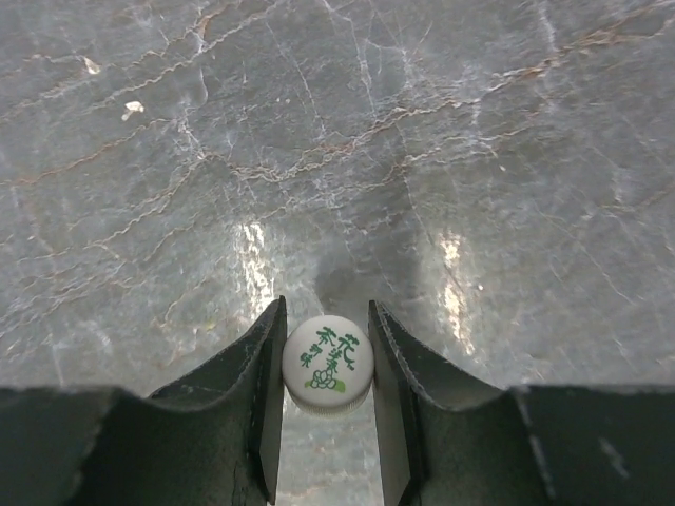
Measured from the camera, point (601, 261) is 0.161 m away.
The camera's distance to point (237, 226) comes out to 0.179 m.
The segment joining point (346, 36) and point (237, 226) has a length of 0.089 m.
The image puts point (22, 53) at a depth of 0.180 m.
The image puts point (585, 199) at a depth of 0.159 m.
